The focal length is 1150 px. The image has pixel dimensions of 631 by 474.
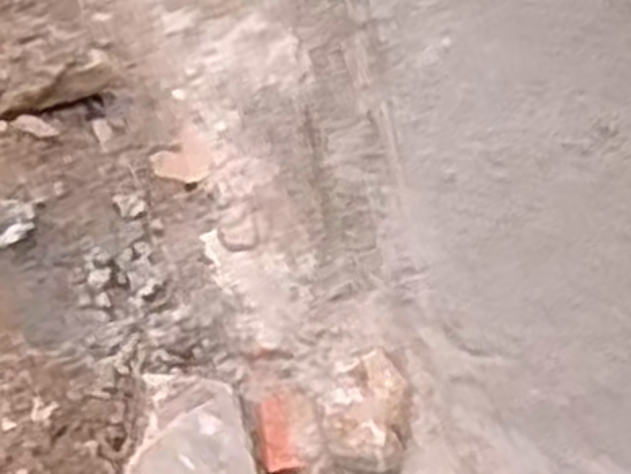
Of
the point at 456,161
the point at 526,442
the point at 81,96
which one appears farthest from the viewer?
the point at 81,96

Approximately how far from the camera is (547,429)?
59.83 inches

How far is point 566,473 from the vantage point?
1501 mm

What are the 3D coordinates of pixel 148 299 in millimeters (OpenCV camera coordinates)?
(-245, 92, 1702)

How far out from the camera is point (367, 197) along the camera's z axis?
1761 mm

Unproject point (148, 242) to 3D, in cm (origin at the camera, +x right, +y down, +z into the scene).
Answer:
(-25.3, 0.9, 176.0)

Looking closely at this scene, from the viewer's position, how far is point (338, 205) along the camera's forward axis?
177.2 cm

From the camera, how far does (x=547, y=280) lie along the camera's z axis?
5.091ft

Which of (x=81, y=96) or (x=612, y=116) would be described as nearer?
(x=612, y=116)

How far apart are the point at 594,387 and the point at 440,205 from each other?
14.02 inches

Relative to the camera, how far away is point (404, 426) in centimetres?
157.6

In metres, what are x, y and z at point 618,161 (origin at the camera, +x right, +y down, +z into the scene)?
(0.406, -0.101, 1.519)

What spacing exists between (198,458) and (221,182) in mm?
505

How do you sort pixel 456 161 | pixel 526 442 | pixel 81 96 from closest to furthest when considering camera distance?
pixel 526 442 → pixel 456 161 → pixel 81 96

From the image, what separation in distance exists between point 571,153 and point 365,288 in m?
0.370

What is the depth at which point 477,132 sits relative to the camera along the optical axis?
166.3 centimetres

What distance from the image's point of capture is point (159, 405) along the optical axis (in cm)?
156.5

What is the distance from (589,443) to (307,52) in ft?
2.642

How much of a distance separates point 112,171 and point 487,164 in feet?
1.936

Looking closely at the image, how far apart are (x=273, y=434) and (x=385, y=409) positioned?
6.52 inches

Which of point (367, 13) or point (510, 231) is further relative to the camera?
point (367, 13)

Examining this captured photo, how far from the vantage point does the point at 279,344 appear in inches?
67.32

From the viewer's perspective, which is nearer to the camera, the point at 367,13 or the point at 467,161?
the point at 467,161
